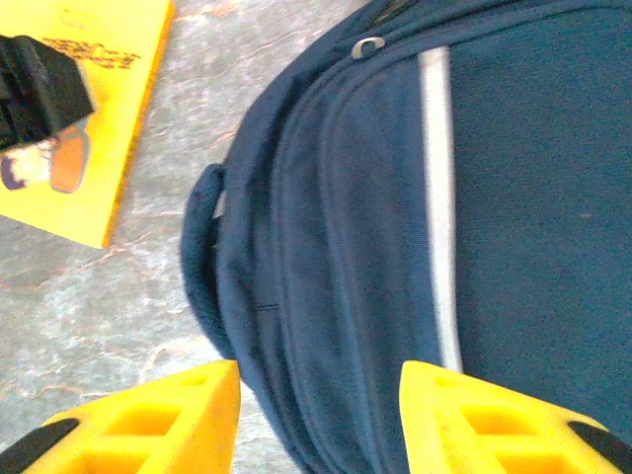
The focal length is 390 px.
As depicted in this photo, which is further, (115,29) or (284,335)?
(115,29)

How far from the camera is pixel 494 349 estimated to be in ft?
0.603

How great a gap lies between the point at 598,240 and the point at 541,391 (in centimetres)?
7.6

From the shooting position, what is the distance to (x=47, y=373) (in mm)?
340

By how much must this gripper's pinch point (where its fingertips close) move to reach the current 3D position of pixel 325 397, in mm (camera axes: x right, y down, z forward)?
(3, 54, 116)

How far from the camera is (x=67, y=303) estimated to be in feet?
1.102

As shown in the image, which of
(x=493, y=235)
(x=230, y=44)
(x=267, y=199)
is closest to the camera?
(x=493, y=235)

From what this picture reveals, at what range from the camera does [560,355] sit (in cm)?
18.1

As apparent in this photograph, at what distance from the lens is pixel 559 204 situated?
0.172m

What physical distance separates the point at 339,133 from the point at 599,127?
11.3cm

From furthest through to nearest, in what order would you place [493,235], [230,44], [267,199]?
1. [230,44]
2. [267,199]
3. [493,235]

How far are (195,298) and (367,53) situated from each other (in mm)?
175

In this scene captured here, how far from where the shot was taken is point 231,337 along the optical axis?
0.213 meters

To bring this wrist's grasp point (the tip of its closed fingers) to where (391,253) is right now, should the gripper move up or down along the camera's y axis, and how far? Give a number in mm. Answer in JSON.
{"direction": "up", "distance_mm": 25}

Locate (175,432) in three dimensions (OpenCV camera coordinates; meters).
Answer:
(-0.023, 0.032, 0.061)

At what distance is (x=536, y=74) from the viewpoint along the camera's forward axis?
0.167 m

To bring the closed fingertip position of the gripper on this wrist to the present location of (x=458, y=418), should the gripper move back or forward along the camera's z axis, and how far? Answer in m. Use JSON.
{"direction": "back", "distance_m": 0.028}

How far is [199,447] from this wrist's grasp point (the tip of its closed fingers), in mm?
35

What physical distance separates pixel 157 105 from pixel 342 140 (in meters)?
0.206

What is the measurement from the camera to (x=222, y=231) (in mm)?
208

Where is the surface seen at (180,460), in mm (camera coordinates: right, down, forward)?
(-21, 33, 56)

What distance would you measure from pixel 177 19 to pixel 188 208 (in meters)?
0.184

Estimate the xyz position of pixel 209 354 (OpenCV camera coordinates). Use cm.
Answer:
(-9.0, 9.9, 31.5)

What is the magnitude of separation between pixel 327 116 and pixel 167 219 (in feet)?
0.622

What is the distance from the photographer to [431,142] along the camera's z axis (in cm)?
17.7

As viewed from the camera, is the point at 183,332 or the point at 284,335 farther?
the point at 183,332

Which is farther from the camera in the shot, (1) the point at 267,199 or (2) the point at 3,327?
(2) the point at 3,327
